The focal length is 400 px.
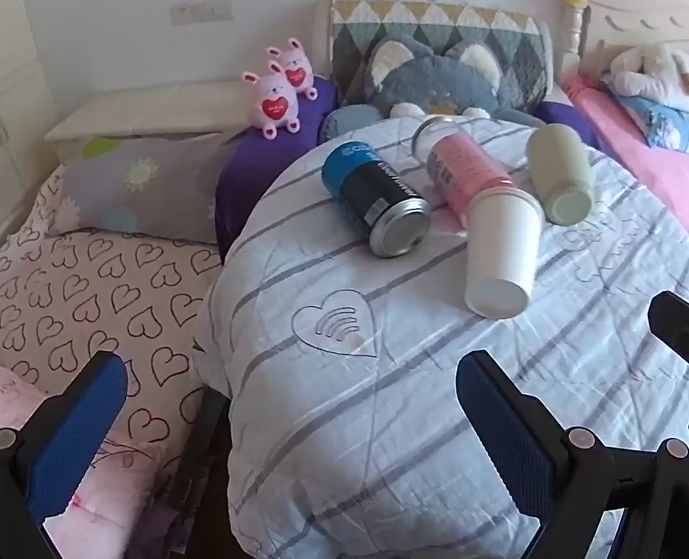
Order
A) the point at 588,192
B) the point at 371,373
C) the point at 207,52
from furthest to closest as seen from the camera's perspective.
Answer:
1. the point at 207,52
2. the point at 588,192
3. the point at 371,373

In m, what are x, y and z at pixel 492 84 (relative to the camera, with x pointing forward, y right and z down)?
(0.941, 0.421, -0.514)

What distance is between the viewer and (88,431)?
3.03 inches

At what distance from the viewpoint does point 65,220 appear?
3.307 feet

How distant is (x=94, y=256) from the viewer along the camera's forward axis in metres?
0.957

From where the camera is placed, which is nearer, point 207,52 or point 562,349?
point 562,349

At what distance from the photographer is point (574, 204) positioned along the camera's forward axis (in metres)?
0.365

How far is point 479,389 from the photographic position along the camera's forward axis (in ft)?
0.331

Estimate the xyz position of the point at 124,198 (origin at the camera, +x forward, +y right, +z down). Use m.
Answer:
(0.982, -0.619, -0.221)

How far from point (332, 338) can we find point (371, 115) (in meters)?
0.817

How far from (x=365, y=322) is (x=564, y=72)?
1.286 metres

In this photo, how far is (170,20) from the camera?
1.167 metres

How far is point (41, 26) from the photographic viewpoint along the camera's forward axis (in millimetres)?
1139

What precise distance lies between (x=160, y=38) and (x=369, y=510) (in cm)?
164.7

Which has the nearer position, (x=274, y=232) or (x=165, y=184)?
(x=274, y=232)

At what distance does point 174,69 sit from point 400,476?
63.87 inches

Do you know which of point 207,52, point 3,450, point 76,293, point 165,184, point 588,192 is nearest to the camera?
point 3,450

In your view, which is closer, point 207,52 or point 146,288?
point 146,288

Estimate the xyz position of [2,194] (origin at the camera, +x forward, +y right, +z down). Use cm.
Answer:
(126.1, -151.5, -34.6)

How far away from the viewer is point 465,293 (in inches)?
12.95

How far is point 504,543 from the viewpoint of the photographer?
0.663 feet

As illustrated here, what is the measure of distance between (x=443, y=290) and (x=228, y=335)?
0.189m

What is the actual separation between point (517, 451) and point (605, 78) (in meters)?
1.446
